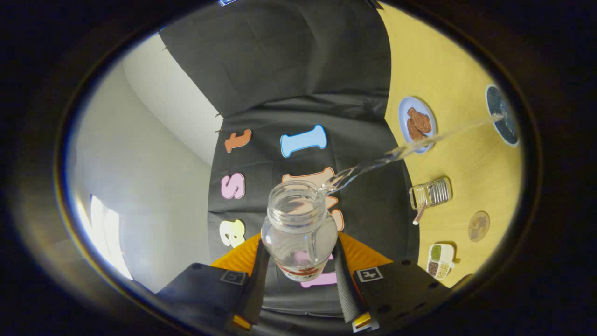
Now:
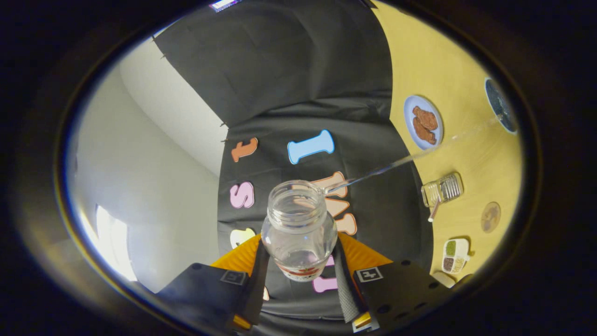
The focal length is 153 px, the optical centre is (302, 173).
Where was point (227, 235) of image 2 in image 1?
[216, 226]
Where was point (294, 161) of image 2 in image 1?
[285, 155]
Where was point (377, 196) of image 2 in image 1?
[366, 193]
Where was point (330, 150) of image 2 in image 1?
[322, 145]
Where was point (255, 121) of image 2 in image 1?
[250, 112]
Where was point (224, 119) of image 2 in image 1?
[219, 110]
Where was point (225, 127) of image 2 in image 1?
[221, 117]
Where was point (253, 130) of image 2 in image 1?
[247, 122]
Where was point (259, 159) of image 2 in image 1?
[251, 151]
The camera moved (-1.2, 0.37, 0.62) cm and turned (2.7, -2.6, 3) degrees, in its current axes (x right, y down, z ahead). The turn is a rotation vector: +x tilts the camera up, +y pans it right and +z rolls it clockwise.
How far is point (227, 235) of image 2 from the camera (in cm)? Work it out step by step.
In image 1: (216, 226)
Lens distortion: too large to triangulate
Depth by eye ≈ 93.6 cm
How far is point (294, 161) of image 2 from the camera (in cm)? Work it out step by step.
In image 1: (285, 155)
Lens distortion: small
With the camera's turn undone = (285, 155) rotated by (-2.7, 2.6, -3) degrees = (291, 163)
Disparity in x = 291 − 294 = -3 px, too small to triangulate
Depth by eye ≈ 93.3 cm
